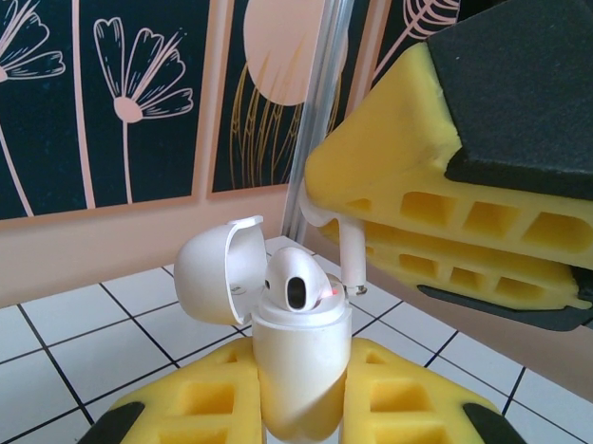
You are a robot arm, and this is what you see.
What is the depth value of the point at 324,200? [mm] Number only. -> 89
Could you estimate how far the point at 364,80 is from the camera? [mm] Number only. -> 714
Which of the point at 363,109 and the point at 315,99 is at the front, depth-wise? -> point at 363,109
Please report the distance between the lens and the point at 346,224. [mm] Number only. -> 95
How far is the point at 363,109 located from the point at 346,224? [mm] Number only. -> 28
Taking depth into account, what's the distance between the point at 315,99 and the point at 195,310? [mm] Number only. -> 738
Please tell me the depth of the point at 195,310 as seen from the camera. [mm] Number only. -> 81
